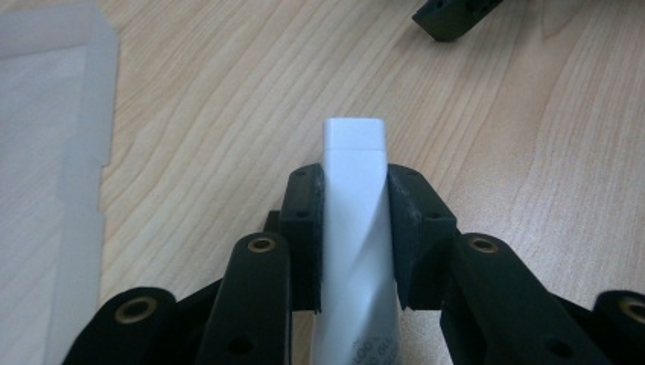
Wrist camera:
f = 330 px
Along the camera's viewing axis, the spot at [528, 204] is 11.7 centimeters out.
Along the camera's viewing axis, the spot at [193, 231] is 11.8 centimeters out.
Along the camera's viewing axis, the spot at [457, 53] is 14.8 centimeters out.
Along the camera's viewing axis, the spot at [425, 40] is 15.2 centimeters out.
Along the camera's viewing axis, the spot at [586, 251] is 10.9 centimeters out.
